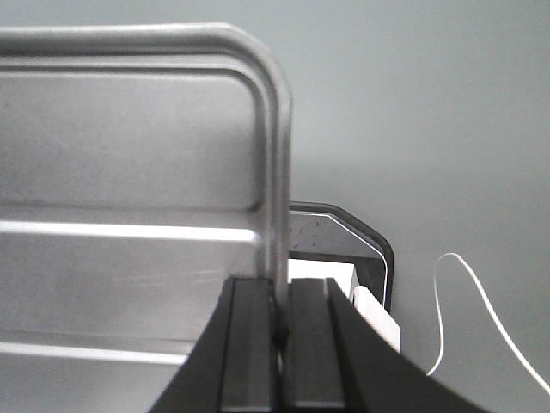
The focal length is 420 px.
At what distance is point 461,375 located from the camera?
90.4 centimetres

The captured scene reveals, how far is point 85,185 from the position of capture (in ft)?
0.418

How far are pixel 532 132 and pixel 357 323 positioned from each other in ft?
3.153

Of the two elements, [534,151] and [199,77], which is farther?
[534,151]

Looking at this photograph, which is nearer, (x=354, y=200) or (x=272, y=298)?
(x=272, y=298)

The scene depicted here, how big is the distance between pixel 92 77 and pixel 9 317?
88 millimetres

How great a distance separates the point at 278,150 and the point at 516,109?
932 mm

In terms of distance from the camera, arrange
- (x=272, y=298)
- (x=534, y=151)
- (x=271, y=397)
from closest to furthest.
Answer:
(x=271, y=397) → (x=272, y=298) → (x=534, y=151)

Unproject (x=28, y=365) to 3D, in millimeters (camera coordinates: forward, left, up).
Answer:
(149, 87, -61)

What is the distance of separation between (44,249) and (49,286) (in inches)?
0.50

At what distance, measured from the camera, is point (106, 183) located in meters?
0.126

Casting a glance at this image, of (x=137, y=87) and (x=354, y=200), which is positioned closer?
(x=137, y=87)

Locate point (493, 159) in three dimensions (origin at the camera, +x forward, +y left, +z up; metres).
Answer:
(0.888, -0.456, 0.070)

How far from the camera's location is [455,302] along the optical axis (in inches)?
35.81

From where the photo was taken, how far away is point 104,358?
5.71 inches

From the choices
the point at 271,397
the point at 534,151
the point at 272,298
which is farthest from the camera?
the point at 534,151

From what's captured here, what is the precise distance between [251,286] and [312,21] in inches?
34.87

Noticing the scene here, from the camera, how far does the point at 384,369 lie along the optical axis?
75 millimetres

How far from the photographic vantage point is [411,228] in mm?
918

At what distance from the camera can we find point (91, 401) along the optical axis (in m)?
0.151

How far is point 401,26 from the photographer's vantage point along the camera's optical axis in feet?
2.917

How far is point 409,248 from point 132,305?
2.814 feet

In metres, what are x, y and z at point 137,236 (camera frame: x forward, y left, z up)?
(0.132, 0.043, -0.013)
